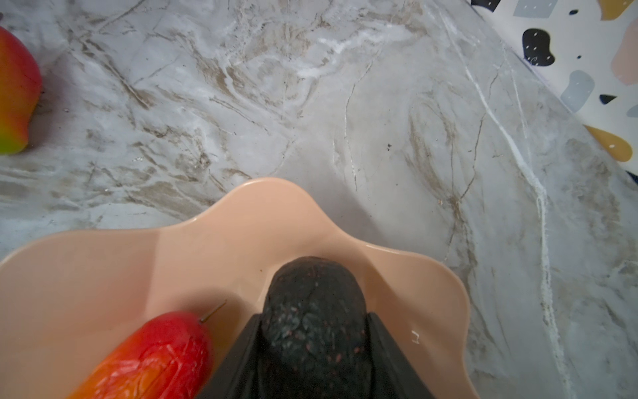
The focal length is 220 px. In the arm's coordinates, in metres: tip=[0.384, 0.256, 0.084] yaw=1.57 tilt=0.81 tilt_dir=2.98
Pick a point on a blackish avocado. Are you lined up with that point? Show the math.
Blackish avocado: pixel (315, 362)
Going straight down, the gripper lands at: (311, 324)
Gap right in the picture ≈ -0.003 m
Gap up in the picture ≈ -0.005 m
Picture right, in the arm's axes = (cos(yaw), sin(yaw)) = (cos(1.57), sin(1.57)) = (0.001, 1.000)
Picture up, in the arm's axes = (-sin(yaw), cos(yaw)) = (-1.000, 0.001)
Move = gap right × picture right + gap up × picture up = -0.003 × (0.001, 1.000) + (-0.005) × (-1.000, 0.001) = (0.005, -0.003) m
New position = tip + move = (0.384, 0.256) + (0.005, -0.003) = (0.389, 0.253) m
Distance to move = √(0.005² + (-0.003)²) = 0.006 m
Lined up (within 0.02 m)? 0.006 < 0.02, so yes
